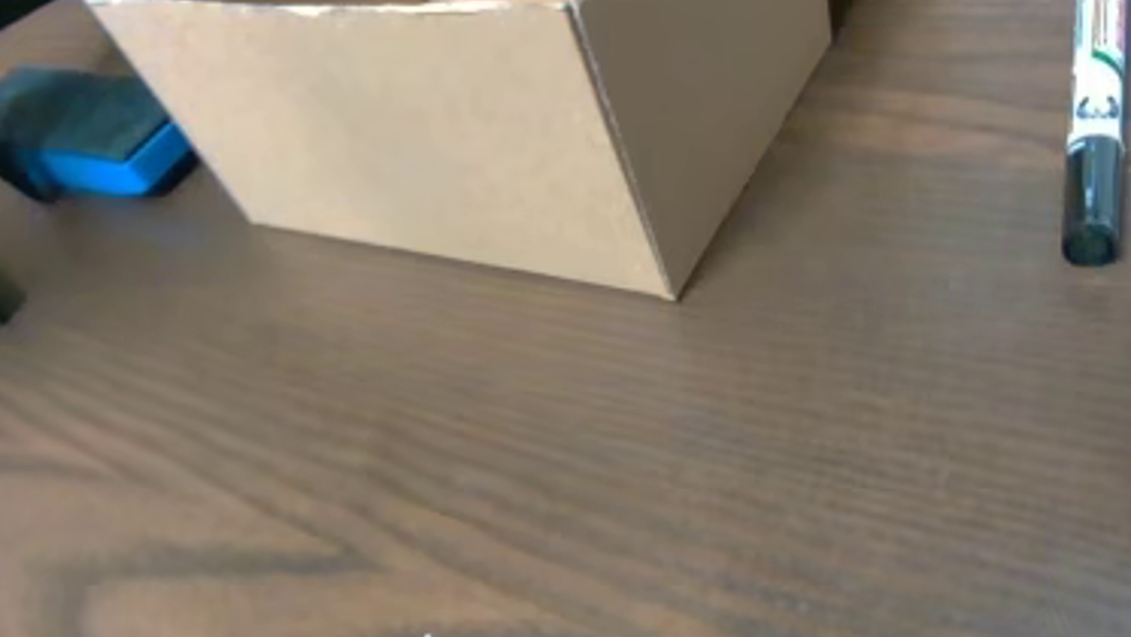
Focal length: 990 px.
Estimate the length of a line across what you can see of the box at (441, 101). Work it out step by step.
Real size ≈ 21.1 cm
Opposite edges: (165, 101), (792, 101)
Size in the image = 792 - 165 = 627 px
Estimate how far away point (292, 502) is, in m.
0.29
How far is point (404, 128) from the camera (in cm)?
27.9
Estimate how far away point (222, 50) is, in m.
0.29
